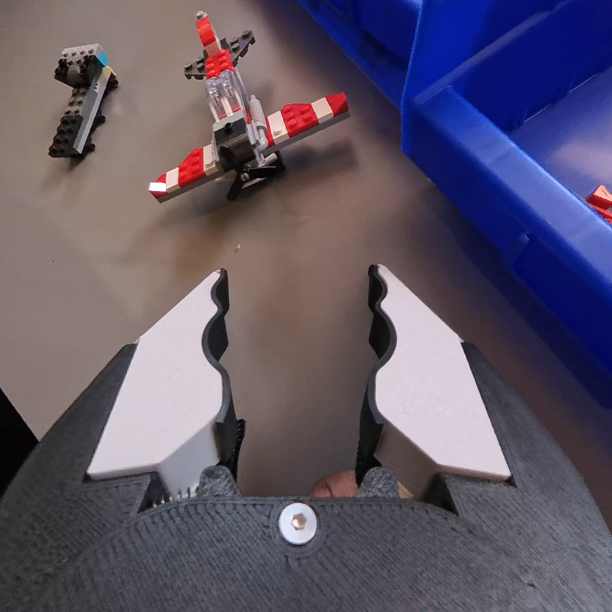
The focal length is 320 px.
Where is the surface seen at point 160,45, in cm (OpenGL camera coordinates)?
(-11.1, 19.9, -24.1)

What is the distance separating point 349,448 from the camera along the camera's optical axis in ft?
0.460

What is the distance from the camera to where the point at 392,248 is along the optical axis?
15.8 centimetres

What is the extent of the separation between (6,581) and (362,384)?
12.1 centimetres

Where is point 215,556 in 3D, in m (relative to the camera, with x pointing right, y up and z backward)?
(-0.013, -0.037, -0.047)

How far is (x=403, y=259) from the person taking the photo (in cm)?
15.5

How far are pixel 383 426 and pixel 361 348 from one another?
0.079m

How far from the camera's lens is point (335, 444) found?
142 mm

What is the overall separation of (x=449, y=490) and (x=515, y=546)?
11 mm

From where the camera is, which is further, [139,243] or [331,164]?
[139,243]

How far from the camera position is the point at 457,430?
7.1 cm

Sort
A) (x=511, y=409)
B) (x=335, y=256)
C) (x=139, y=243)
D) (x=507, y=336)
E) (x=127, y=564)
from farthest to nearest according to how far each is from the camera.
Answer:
1. (x=139, y=243)
2. (x=335, y=256)
3. (x=507, y=336)
4. (x=511, y=409)
5. (x=127, y=564)

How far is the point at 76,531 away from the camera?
52 millimetres

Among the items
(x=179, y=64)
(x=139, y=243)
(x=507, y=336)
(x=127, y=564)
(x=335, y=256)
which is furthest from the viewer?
(x=179, y=64)

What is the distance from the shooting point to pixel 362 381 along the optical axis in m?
0.146

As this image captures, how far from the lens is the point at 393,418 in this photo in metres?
0.072

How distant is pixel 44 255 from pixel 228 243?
0.140 metres

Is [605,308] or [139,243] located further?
[139,243]

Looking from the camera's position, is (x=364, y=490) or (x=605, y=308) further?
(x=605, y=308)

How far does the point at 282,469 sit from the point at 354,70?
22.1cm

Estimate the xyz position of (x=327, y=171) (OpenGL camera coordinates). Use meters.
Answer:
(0.012, 0.074, -0.178)

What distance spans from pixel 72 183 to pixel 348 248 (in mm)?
209

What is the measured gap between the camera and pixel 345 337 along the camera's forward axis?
0.501ft
